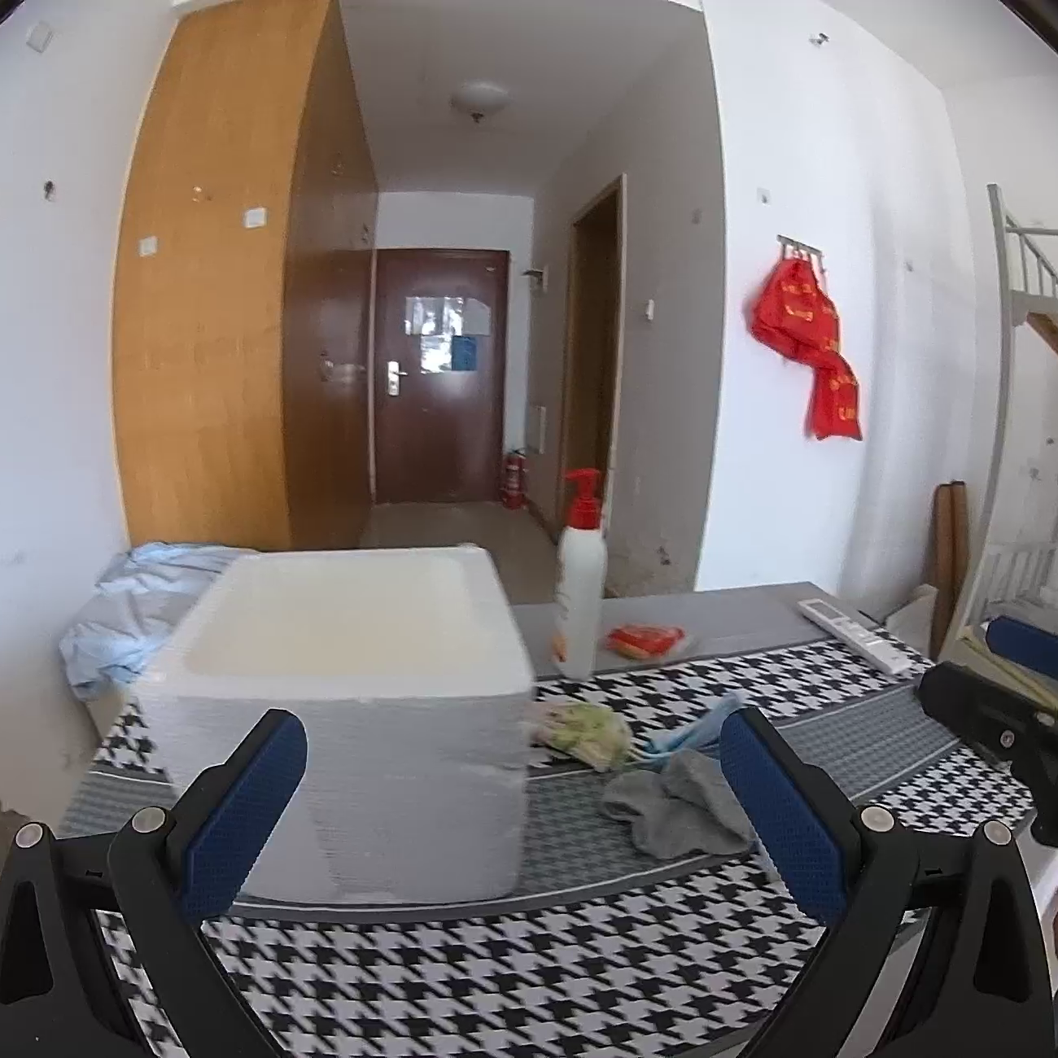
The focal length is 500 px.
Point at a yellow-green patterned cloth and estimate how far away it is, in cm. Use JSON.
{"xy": [586, 729], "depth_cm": 36.9}
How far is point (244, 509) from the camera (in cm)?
132.4
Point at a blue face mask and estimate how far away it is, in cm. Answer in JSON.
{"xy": [688, 729], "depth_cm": 35.7}
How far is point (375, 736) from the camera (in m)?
0.19
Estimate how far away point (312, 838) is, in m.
0.21
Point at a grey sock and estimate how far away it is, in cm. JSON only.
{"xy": [679, 802], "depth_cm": 31.6}
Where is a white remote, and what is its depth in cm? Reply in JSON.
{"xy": [859, 636], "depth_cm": 51.4}
